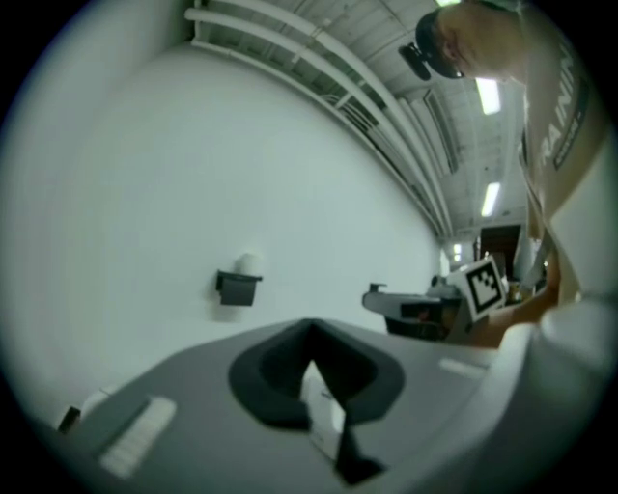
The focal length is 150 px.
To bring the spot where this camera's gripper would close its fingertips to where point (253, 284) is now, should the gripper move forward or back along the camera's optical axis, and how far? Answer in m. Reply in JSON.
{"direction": "forward", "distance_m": 0.434}

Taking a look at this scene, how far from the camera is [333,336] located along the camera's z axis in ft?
0.258

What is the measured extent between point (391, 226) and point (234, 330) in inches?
67.74

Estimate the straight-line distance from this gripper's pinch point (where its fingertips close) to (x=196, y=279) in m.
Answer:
0.615

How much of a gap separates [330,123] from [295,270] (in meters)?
1.288

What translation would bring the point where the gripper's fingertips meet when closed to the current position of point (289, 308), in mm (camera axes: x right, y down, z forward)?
(-121, 280, 626)

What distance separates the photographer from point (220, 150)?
0.564 m

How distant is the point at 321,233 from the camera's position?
90.1 cm

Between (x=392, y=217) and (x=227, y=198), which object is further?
(x=392, y=217)

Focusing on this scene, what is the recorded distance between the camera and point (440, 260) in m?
4.104

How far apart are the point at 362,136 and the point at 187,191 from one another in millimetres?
1525

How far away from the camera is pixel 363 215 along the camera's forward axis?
1.199 meters

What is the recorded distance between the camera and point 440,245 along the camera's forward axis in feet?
13.613

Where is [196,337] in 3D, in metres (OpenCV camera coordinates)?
(-0.485, 0.390, 0.465)

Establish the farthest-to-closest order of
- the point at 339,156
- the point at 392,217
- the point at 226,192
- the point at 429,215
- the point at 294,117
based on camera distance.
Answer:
the point at 429,215 → the point at 392,217 → the point at 339,156 → the point at 294,117 → the point at 226,192

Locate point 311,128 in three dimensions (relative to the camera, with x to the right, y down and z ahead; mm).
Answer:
(7, -880, 919)

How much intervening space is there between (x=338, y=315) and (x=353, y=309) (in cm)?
17.6

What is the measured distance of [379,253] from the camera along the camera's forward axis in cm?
131.7

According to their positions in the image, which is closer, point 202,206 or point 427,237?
point 202,206

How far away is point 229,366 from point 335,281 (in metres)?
0.949

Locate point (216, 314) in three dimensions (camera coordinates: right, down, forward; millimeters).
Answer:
(-402, 294, 530)

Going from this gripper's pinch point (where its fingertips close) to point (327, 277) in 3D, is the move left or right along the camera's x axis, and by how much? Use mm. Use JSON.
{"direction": "right", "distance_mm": 102}

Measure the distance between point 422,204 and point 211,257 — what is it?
314.6 cm

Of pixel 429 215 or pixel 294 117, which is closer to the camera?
pixel 294 117

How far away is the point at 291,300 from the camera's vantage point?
747 mm

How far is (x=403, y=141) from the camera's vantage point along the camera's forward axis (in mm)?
1181

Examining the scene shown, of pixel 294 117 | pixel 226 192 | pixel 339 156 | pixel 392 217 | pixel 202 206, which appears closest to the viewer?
pixel 202 206
